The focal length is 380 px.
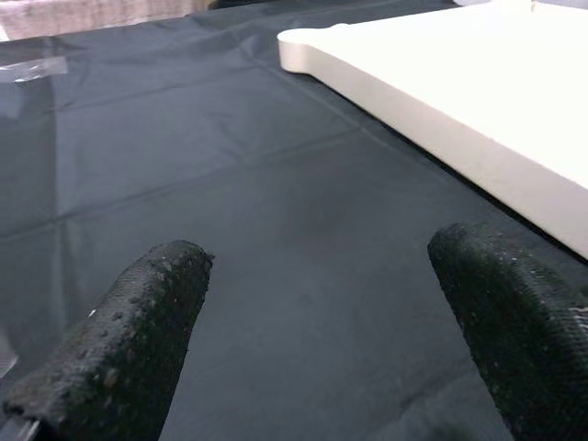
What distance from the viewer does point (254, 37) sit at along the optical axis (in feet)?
1.68

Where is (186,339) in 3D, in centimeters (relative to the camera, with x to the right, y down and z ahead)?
(-2.6, 2.8, 8.5)

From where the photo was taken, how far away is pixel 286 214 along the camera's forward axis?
0.22 m

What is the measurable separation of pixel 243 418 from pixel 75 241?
14.2 cm

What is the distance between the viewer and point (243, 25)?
1.851ft

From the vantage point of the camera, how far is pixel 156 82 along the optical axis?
391mm

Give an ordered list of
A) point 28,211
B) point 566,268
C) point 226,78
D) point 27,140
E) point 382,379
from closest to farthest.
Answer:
point 382,379, point 566,268, point 28,211, point 27,140, point 226,78

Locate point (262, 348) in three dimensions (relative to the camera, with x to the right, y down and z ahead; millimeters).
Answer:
(-15, 53, 150)

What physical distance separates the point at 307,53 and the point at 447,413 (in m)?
0.36

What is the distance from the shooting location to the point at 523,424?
6.9 cm

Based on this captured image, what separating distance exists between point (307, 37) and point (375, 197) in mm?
259

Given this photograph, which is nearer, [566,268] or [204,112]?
[566,268]

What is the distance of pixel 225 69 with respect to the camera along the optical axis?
41.4 centimetres

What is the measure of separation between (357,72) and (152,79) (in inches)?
8.79

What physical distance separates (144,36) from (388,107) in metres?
0.42

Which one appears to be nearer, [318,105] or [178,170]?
[178,170]

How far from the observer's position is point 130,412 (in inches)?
2.45

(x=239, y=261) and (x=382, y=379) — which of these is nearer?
(x=382, y=379)

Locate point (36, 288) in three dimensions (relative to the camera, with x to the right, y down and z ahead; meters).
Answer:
(-0.128, 0.035, 0.180)

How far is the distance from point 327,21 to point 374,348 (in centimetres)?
54.4

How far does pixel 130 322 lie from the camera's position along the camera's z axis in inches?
2.51

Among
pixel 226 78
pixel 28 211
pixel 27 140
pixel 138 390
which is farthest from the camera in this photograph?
pixel 226 78

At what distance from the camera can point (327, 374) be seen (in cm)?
14.1
